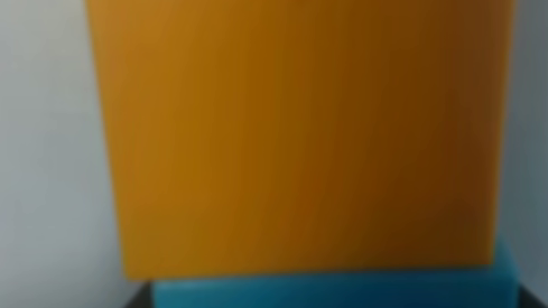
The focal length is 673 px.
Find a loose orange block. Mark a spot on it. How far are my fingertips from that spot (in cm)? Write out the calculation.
Where the fingertips would meet: pixel (317, 280), depth ≈ 12.0 cm
Loose orange block: pixel (295, 82), depth ≈ 7.2 cm
Ahead = object depth − fingertip depth = 7.2 − 12.0 = -4.8 cm
Right of the fingertips ≈ -0.4 cm
Down from the fingertips ≈ -3.3 cm
Total distance = √(ahead² + right² + down²) = √((-4.8)² + (-0.4)² + (-3.3)²) = 5.8 cm
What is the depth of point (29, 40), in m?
0.101
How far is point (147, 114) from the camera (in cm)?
7.4
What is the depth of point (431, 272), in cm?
8.3
